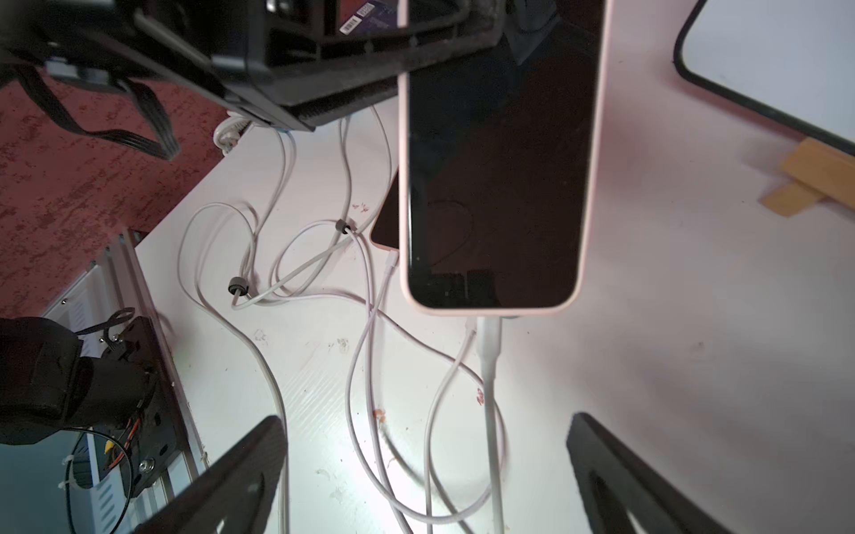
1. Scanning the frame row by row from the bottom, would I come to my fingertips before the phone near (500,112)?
Yes
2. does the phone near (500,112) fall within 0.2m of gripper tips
Yes
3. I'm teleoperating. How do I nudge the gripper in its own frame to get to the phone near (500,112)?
Right: 0.027m, then up: 0.085m, then forward: 0.058m
